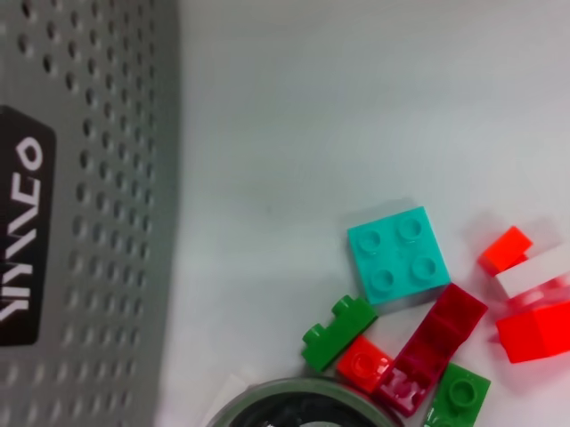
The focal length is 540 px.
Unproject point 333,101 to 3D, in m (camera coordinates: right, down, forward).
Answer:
(0.024, -0.050, 0.234)

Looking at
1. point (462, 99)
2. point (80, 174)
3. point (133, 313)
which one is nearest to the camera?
point (80, 174)

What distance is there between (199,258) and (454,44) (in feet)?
0.46

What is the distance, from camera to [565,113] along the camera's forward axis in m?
0.21

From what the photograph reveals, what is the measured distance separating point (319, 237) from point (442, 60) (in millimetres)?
90

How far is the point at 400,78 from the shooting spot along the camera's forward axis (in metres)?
0.23

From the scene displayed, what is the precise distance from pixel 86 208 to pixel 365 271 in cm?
10.3

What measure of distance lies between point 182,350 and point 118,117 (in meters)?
0.10

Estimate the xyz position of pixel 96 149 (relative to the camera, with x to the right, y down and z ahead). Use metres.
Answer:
(-0.056, -0.021, 0.168)

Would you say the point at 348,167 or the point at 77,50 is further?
the point at 348,167

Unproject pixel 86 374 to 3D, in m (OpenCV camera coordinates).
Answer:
(-0.057, 0.047, 0.162)

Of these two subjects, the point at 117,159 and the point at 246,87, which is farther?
the point at 246,87

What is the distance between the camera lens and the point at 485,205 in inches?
8.32

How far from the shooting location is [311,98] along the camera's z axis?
0.24 m

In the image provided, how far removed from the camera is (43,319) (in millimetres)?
143

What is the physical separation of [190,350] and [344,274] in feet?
0.23

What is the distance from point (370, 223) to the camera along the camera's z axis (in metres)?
0.21

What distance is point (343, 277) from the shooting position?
8.56 inches

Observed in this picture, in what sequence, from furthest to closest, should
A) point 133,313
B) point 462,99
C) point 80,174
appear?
point 462,99
point 133,313
point 80,174

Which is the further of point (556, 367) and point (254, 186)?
point (254, 186)

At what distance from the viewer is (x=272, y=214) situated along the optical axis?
0.23 m

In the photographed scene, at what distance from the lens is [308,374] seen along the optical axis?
213 millimetres
